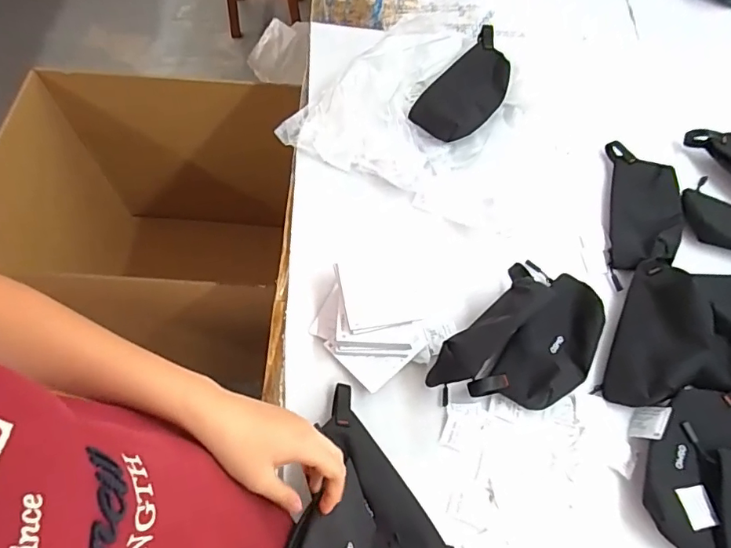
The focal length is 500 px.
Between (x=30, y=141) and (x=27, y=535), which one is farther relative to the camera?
(x=30, y=141)

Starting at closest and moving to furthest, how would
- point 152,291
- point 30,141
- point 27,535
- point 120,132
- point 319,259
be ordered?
point 27,535 → point 319,259 → point 152,291 → point 30,141 → point 120,132

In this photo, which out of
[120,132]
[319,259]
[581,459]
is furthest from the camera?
[120,132]

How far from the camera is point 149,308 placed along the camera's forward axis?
853 millimetres

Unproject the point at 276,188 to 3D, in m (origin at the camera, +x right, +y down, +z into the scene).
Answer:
(-0.246, -0.234, 1.378)

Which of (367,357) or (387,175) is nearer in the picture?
(367,357)

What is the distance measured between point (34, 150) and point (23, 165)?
3.9 centimetres

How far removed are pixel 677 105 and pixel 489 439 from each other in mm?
693

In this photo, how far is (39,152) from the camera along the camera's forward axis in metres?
1.069

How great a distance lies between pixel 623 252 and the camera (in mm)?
717

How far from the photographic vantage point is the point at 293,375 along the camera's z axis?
61.5cm

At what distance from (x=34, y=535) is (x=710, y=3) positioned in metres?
1.367

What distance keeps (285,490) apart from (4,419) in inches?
10.11

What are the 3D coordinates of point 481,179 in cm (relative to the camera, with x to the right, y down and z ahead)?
(17.2, -14.0, 74.9)

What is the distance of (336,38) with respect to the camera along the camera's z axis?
36.25 inches

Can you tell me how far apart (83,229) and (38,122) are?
0.239 metres

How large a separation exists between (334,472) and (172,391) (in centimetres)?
14.8

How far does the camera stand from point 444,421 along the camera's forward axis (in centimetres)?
59.1

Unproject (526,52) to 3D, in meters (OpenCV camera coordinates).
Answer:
(0.291, -0.401, 0.926)

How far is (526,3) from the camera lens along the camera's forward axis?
3.380 feet

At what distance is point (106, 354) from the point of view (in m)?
0.362

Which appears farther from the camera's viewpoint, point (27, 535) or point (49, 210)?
point (49, 210)

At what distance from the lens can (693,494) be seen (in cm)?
54.8
